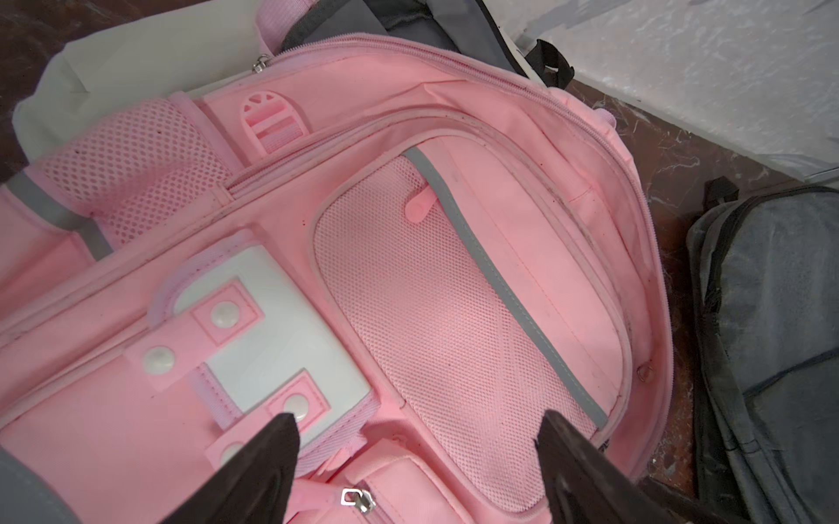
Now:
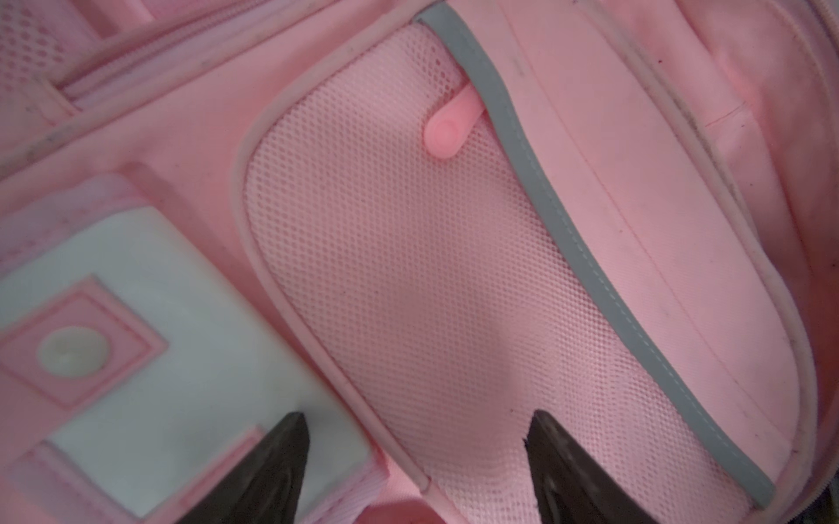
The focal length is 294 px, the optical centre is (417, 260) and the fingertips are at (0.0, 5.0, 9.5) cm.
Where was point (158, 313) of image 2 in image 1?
[262, 294]
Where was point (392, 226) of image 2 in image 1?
[387, 258]
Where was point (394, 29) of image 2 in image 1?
[391, 159]
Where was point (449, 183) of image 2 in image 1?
[419, 236]
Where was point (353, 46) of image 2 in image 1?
[370, 168]
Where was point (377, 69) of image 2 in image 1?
[381, 178]
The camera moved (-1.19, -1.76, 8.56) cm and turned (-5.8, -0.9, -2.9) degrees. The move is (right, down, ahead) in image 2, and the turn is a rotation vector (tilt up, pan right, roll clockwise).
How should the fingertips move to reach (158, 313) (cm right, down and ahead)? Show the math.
Same point in image 1: (262, 294)
Lens distortion: small
Corrected for the turn = (262, 294) rotated by (5.8, 0.9, 2.9) degrees = (268, 256)
Parallax in x = 268 − 158 = 110 px
Pixels from centre = 268 − 417 = -149 px
Depth = (focal length × move right − pixels from centre × move ahead) ÷ parallax = (294 × (-1.19) − (-149) × 8.56) ÷ 110 = (-349.86 − (-1275.44)) ÷ 110 = 925.58 ÷ 110 = 8.4 cm
Right of the camera = (x − centre x) × depth ÷ focal length = (158 − 417) × 8.4 ÷ 294 = -7.4 cm
Down from the camera = (y − centre y) × depth ÷ focal length = (313 − 260) × 8.4 ÷ 294 = 1.5 cm
Offset = (right, down, depth) − fingertips = (-7.4, 1.5, 8.4) − (0.0, 5.0, 9.5) = (-7.4, -3.5, -1.1) cm
Would the fingertips close on that exact spot? no
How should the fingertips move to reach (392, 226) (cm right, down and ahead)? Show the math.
Same point in image 1: (387, 258)
Lens distortion: small
Corrected for the turn = (387, 258) rotated by (5.8, 0.9, 2.9) degrees = (392, 227)
Parallax in y = 227 − 226 = 1 px, too small to triangulate
Depth ≈ 10.4 cm
Right of the camera = (x − centre x) × depth ÷ focal length = (392 − 417) × 10.4 ÷ 294 = -0.9 cm
Down from the camera = (y − centre y) × depth ÷ focal length = (226 − 260) × 10.4 ÷ 294 = -1.2 cm
Offset = (right, down, depth) − fingertips = (-0.9, -1.2, 10.4) − (0.0, 5.0, 9.5) = (-0.9, -6.2, 0.9) cm
Would the fingertips close on that exact spot? no
